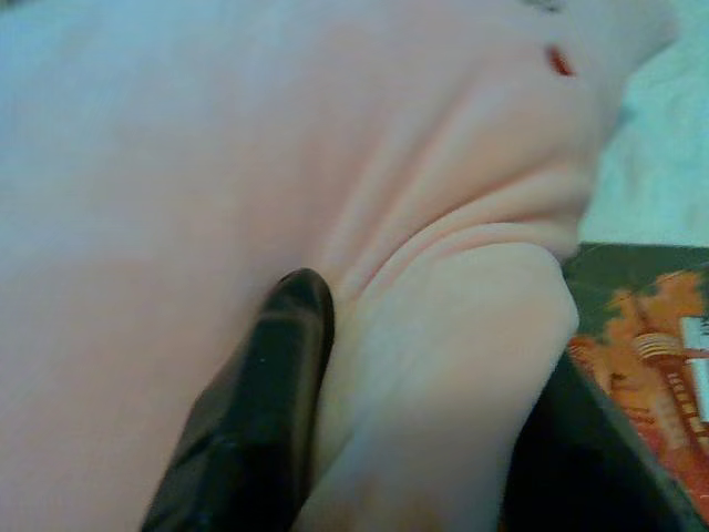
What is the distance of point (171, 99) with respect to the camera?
108 mm

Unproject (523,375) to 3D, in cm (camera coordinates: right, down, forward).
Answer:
(2.3, 1.5, 6.0)

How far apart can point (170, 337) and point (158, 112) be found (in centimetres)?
5.4

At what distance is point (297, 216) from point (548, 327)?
0.204 ft

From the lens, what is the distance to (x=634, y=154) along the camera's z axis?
0.254 m

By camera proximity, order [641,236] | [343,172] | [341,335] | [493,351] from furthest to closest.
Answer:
[641,236], [343,172], [341,335], [493,351]

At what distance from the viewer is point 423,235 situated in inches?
3.85

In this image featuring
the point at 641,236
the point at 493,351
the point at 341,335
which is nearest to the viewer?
the point at 493,351

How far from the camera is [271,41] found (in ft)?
0.368

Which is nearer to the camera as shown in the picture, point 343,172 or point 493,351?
point 493,351

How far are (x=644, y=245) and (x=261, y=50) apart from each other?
0.631 ft

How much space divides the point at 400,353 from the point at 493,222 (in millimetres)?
43

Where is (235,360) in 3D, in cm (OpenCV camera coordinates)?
(-1.9, 1.6, 7.1)

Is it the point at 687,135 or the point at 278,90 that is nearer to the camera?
the point at 278,90

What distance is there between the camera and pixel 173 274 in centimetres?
9.6

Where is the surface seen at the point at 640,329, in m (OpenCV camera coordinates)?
(0.114, 0.027, 0.178)

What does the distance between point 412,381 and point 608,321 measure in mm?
152

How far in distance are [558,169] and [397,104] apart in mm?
42

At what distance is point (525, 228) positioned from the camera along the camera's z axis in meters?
0.099

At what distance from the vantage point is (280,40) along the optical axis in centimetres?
11.2

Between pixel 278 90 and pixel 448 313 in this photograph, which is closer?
pixel 448 313

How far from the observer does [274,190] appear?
10.6cm

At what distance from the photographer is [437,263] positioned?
3.43 inches
